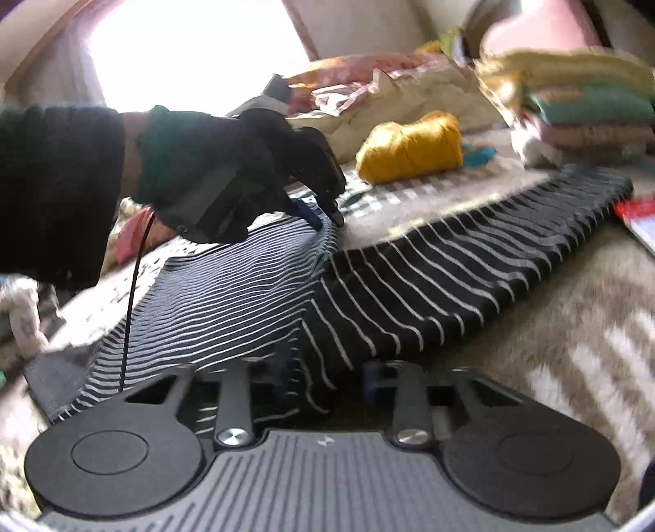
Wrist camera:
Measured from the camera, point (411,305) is 7 inches away.
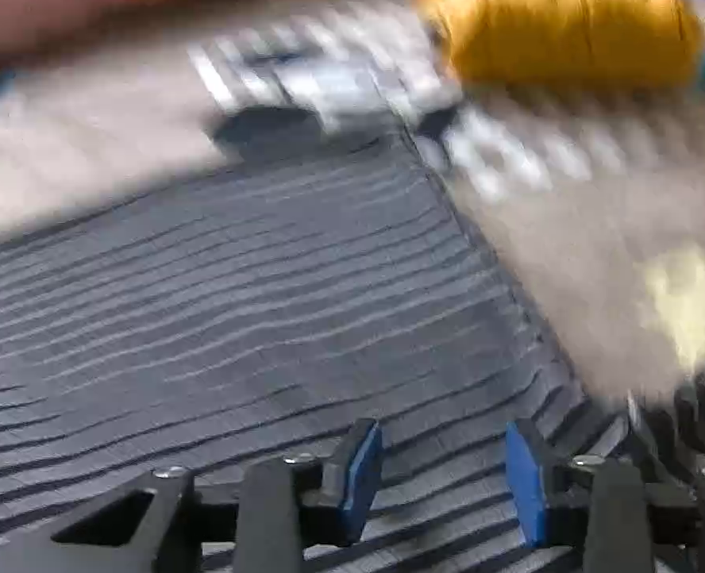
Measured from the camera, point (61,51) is 20 inches away.
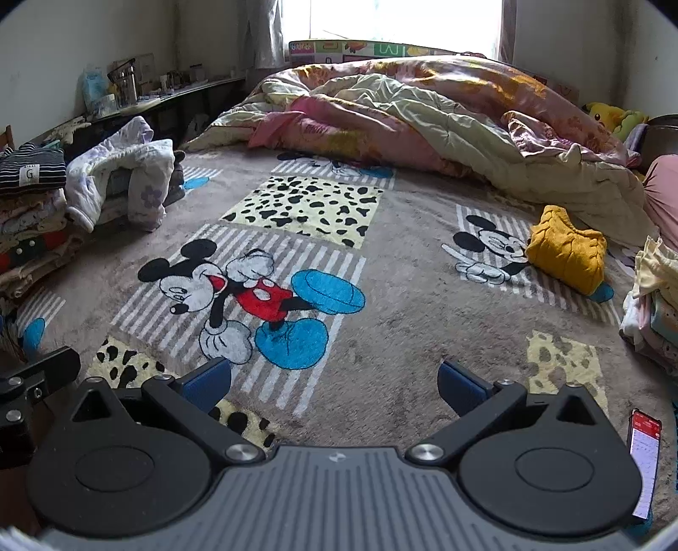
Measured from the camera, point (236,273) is 19 inches away.
